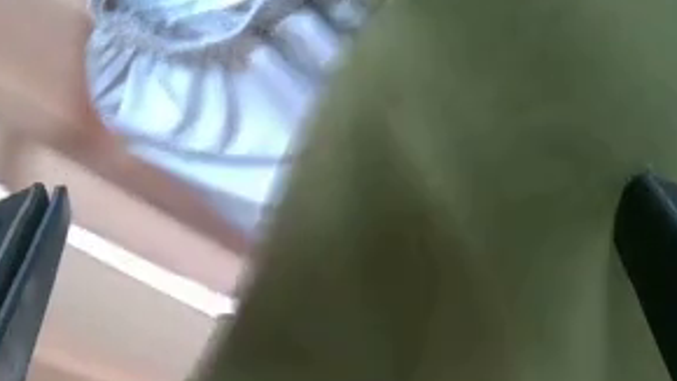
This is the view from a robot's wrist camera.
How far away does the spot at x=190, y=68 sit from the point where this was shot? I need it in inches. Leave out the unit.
24.6
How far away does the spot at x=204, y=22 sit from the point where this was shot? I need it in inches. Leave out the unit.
22.6
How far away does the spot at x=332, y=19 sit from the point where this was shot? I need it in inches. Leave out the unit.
21.8
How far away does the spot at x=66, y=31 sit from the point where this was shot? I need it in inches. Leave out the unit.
27.3
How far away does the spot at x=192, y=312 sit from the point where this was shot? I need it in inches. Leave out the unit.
30.2
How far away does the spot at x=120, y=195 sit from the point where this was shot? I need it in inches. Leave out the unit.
26.7
